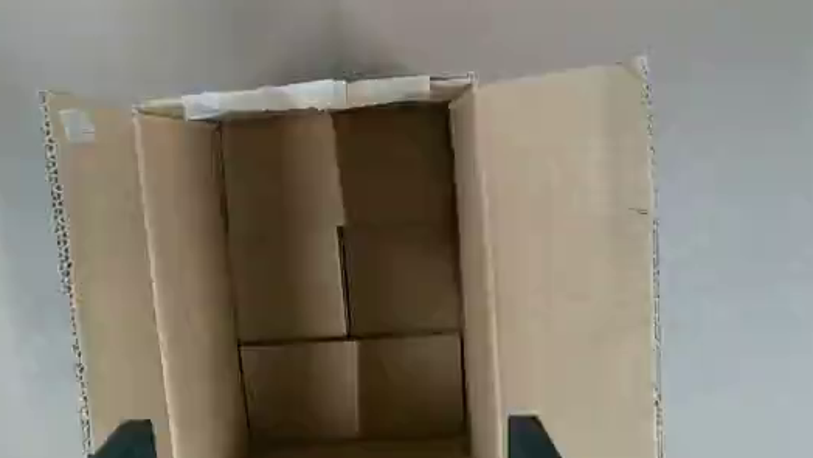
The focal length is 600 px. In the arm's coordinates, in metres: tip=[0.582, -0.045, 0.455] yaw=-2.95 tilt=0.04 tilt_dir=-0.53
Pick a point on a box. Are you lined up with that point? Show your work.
Box: pixel (325, 278)
Spot straight below the gripper: (377, 226)
Gap right in the picture ≈ -0.052 m
Gap up in the picture ≈ -0.052 m
Picture right, in the arm's axes = (cos(yaw), sin(yaw)) = (cos(-2.95), sin(-2.95)) = (-0.982, -0.190)
Picture up, in the arm's axes = (-sin(yaw), cos(yaw)) = (0.190, -0.982)
Move = gap right × picture right + gap up × picture up = -0.052 × (-0.982, -0.190) + (-0.052) × (0.190, -0.982) = (0.041, 0.061) m
Target = tip + move = (0.582, -0.045) + (0.041, 0.061) = (0.623, 0.016) m
Length of the move = √(0.041² + 0.061²) = 0.073 m
Lined up (within 0.02 m)? 0.073 ≥ 0.02, so no
